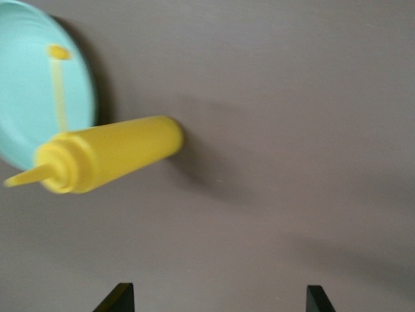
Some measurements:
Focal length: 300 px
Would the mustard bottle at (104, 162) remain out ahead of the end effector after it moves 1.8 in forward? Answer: yes
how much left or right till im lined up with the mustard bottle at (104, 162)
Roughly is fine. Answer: Estimate: 9 cm to the left.
